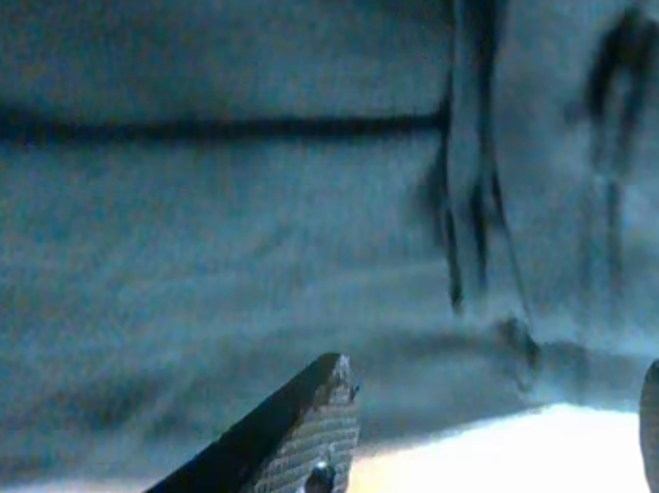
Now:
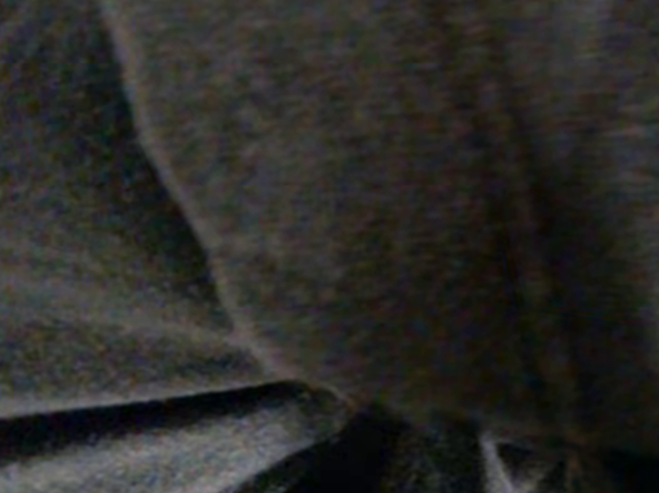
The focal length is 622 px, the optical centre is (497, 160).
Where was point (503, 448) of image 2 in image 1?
on the gripper
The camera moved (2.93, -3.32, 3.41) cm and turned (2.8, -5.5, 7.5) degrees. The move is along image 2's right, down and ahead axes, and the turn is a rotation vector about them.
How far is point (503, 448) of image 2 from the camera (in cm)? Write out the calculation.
In image 1: it moves with the camera, so can't triangulate
Depth by eye ≈ 6.5 cm
